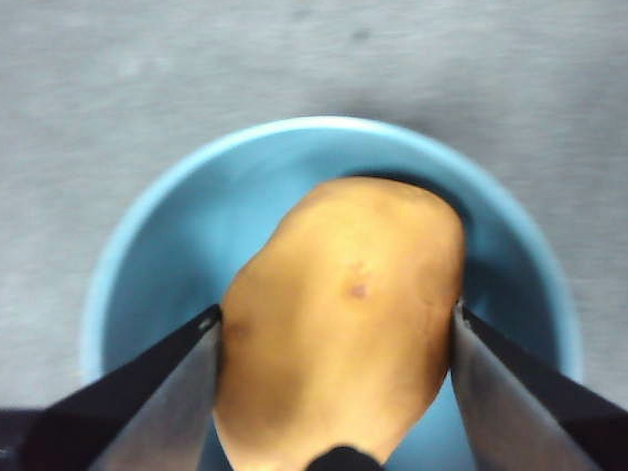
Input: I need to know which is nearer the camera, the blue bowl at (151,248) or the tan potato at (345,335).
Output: tan potato
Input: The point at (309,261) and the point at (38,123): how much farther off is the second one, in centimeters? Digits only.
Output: 7.5
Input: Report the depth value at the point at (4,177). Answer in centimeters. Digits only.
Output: 19.5
